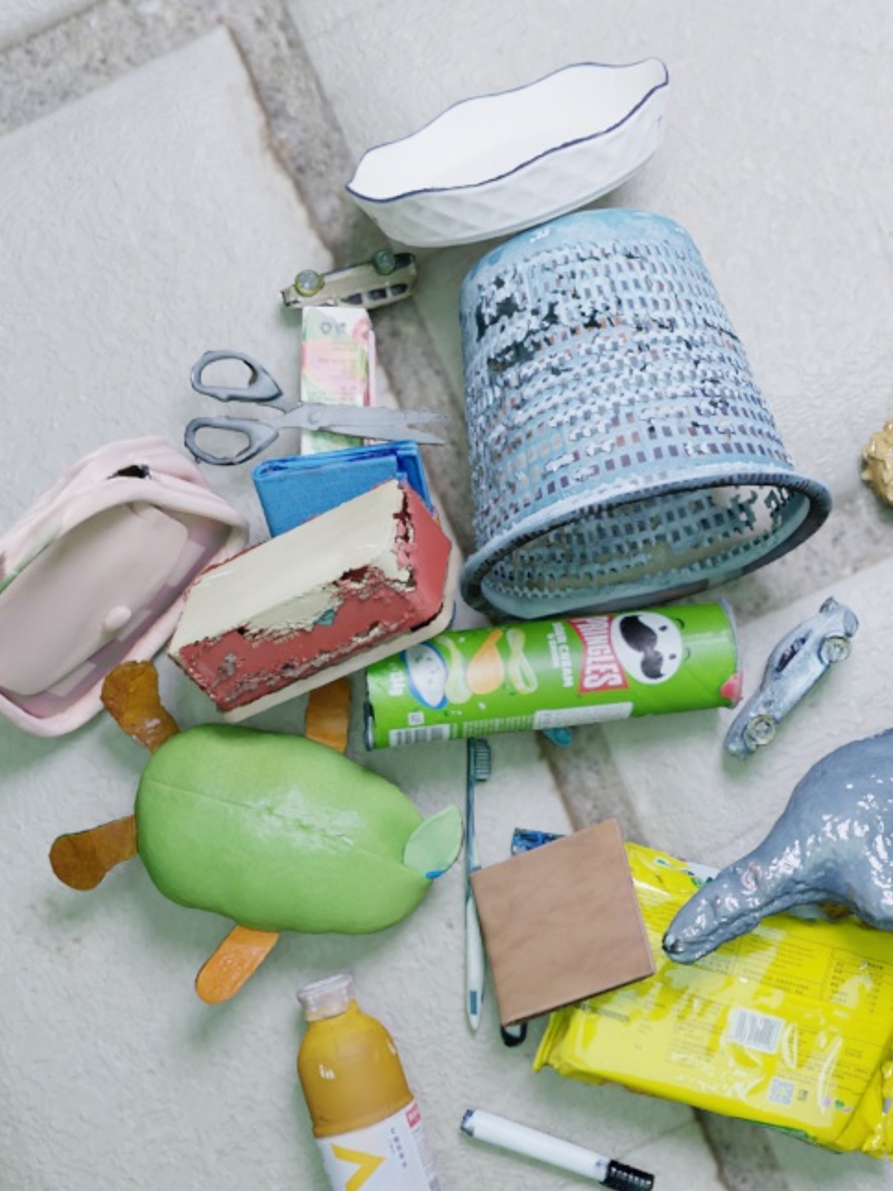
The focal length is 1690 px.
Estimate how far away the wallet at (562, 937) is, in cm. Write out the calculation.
Opposite edges: (483, 943), (637, 896)
True size across the view ≈ 10.0 cm
Size in the image = √((637 - 483)² + (943 - 896)²) = 161 px
Distance = focal length × true size / size in the image = 1690 × 10.0 / 161 = 105.0 cm
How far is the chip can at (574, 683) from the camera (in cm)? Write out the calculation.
Opposite edges: (361, 695), (738, 654)
True size across the view ≈ 23.6 cm
Size in the image = √((738 - 361)² + (695 - 654)²) = 379 px
Distance = focal length × true size / size in the image = 1690 × 23.6 / 379 = 105.2 cm
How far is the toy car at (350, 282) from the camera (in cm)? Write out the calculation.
Opposite edges: (280, 303), (417, 269)
True size across the view ≈ 9.1 cm
Size in the image = √((417 - 280)² + (303 - 269)²) = 141 px
Distance = focal length × true size / size in the image = 1690 × 9.1 / 141 = 109.1 cm
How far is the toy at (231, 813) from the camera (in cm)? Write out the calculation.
Opposite edges: (53, 842), (459, 842)
True size across the view ≈ 25.7 cm
Size in the image = 459 - 53 = 406 px
Distance = focal length × true size / size in the image = 1690 × 25.7 / 406 = 107.0 cm
